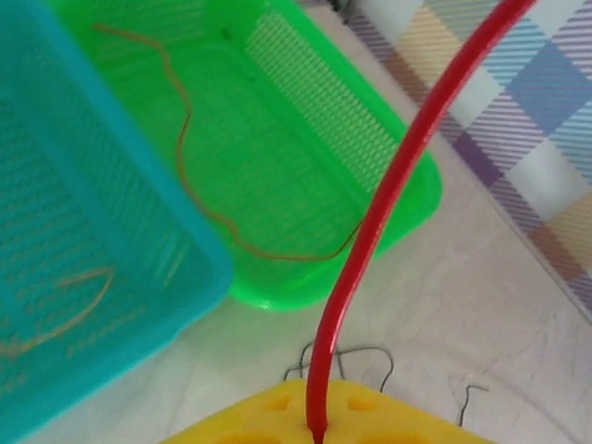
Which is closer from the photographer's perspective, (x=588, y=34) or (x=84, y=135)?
(x=84, y=135)

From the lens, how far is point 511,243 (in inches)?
24.25

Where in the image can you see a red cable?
[385, 196]

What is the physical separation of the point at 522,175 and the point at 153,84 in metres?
0.502

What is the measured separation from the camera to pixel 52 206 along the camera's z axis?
0.441 meters

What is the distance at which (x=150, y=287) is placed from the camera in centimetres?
42.3

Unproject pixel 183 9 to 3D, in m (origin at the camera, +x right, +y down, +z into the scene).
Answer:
(-0.125, -0.238, 0.552)

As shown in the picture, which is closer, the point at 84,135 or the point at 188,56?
the point at 84,135

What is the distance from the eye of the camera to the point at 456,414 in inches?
18.64

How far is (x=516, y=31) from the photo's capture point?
1.992 feet

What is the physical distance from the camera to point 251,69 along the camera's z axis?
1.972ft

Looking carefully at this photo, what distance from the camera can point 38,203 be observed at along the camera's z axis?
0.437 metres

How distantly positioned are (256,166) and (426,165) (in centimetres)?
18.2

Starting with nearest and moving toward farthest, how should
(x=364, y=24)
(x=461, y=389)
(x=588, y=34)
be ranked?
(x=461, y=389)
(x=588, y=34)
(x=364, y=24)

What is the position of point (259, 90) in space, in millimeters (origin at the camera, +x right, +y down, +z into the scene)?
(-43, -159, 593)

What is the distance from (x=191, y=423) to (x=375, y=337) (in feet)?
0.634

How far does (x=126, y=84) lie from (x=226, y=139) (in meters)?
0.121

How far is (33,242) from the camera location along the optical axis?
42.0cm
